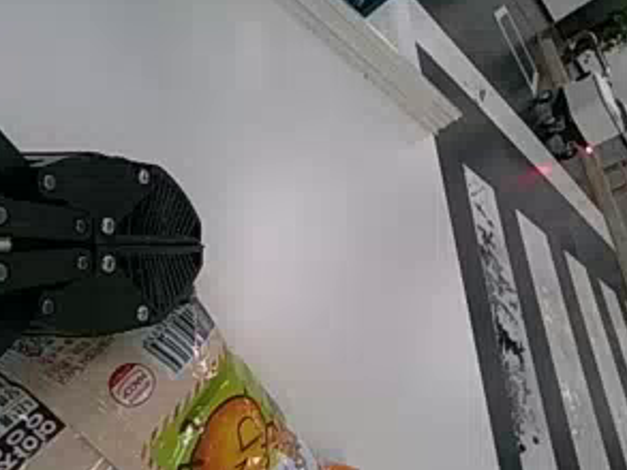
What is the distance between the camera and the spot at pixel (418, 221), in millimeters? about 502 millimeters
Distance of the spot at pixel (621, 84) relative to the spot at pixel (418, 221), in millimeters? about 12210 millimeters
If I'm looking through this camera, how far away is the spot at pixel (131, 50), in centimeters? about 31.0 centimeters
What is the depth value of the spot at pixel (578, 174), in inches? about 223.3 inches
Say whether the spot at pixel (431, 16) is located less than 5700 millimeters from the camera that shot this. yes
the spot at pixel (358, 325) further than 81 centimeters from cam no
